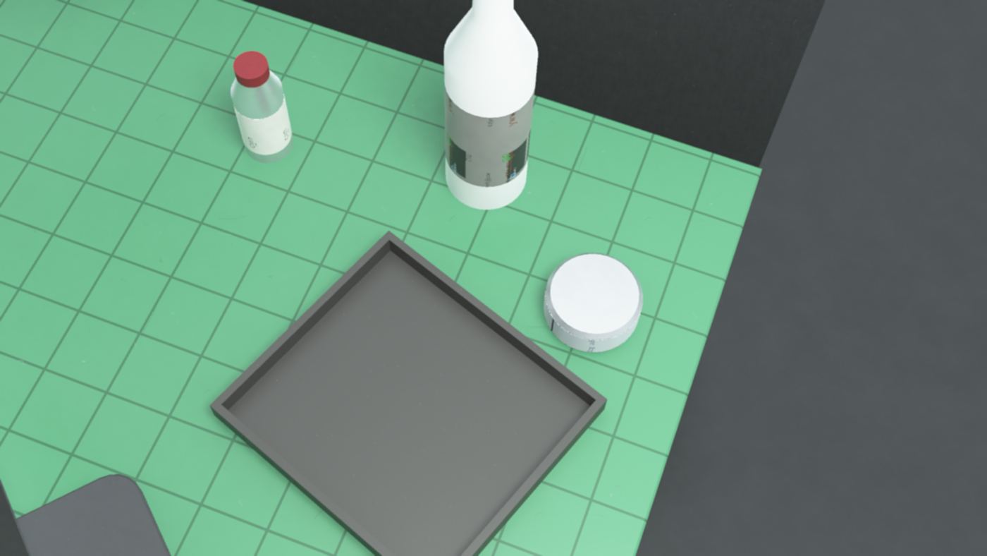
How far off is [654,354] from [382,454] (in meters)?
0.253

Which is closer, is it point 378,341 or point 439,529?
point 439,529

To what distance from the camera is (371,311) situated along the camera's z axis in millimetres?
1120

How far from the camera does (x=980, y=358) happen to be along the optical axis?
83.56 inches

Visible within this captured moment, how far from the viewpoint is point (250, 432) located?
3.426ft

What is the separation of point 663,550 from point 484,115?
110.6 centimetres

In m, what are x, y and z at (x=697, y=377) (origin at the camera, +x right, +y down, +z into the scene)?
(0.337, 0.165, 2.092)

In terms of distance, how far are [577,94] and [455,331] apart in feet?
2.122

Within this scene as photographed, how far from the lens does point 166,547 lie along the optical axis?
1013mm

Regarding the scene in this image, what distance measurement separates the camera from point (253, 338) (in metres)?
1.109

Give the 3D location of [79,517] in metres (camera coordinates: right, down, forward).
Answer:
(-0.334, 0.193, 1.021)

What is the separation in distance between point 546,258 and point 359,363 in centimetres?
19.6

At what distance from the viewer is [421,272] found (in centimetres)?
113.4

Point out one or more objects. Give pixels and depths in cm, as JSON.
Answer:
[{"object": "tray", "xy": [409, 408], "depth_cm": 107.9}, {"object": "bottle", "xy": [261, 109], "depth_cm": 111.5}]

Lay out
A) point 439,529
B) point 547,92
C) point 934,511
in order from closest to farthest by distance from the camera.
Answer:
point 439,529
point 547,92
point 934,511

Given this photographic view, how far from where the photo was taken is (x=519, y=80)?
101.2 cm

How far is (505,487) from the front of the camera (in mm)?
1050

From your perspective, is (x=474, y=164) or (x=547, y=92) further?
(x=547, y=92)
